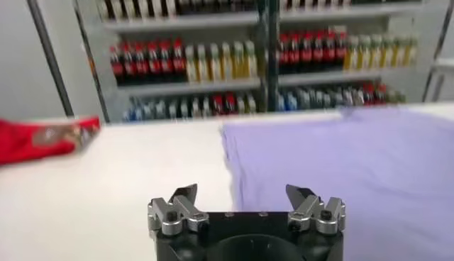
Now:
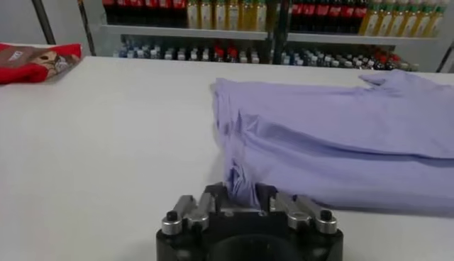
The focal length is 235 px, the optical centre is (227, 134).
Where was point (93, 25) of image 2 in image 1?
[105, 91]
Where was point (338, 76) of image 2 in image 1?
[320, 118]
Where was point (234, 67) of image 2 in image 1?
[229, 121]
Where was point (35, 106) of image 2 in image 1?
[67, 176]
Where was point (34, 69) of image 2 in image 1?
[64, 145]
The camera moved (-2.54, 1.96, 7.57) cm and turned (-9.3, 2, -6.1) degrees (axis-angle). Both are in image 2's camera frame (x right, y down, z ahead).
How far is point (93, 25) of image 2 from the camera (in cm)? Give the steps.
Same point in image 1: (105, 91)
Lens distortion: small
Corrected for the turn = (105, 91) rotated by (9.3, -2, 6.1) degrees = (96, 34)
Shift in y = 34 − 25 = 9 px, too small to triangulate
Depth ≈ 118.1 cm
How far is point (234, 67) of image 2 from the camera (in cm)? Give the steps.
Same point in image 1: (229, 121)
Lens distortion: small
Corrected for the turn = (229, 121) rotated by (9.3, -2, 6.1) degrees = (224, 82)
Shift in y = 82 − 67 = 15 px
Pixels from centre = 82 − 134 = -52 px
Depth = (focal length × move down − pixels from centre × move ahead) ÷ shift = (235 × 1.96 − (-52) × 7.57) ÷ 15 = (460.6 − (-393.64)) ÷ 15 = 854.24 ÷ 15 = 56.9 cm
